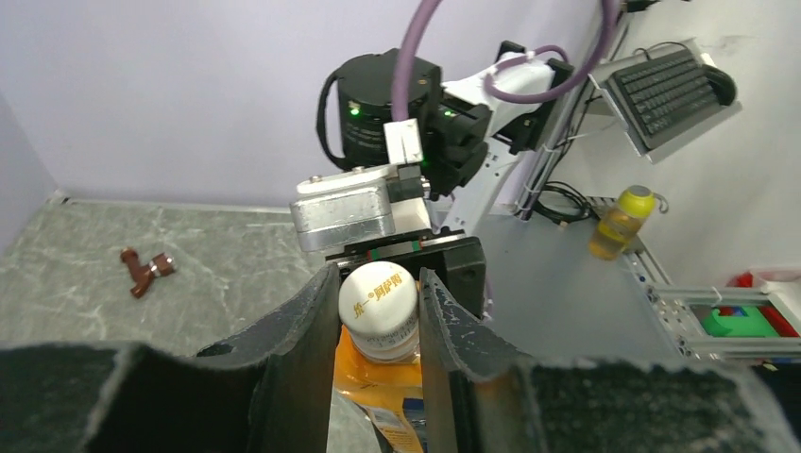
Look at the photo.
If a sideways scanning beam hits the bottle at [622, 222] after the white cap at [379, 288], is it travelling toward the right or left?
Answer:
Right
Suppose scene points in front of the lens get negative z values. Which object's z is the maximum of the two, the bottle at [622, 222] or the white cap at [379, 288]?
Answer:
The white cap
